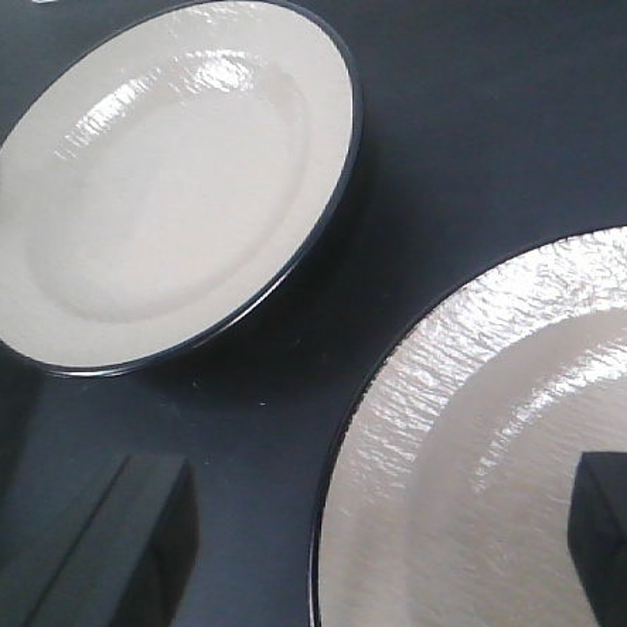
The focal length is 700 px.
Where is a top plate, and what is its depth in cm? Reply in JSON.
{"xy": [164, 183], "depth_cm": 35.2}
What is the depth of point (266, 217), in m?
0.311
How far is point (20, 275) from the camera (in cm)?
34.0
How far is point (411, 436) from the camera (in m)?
0.252
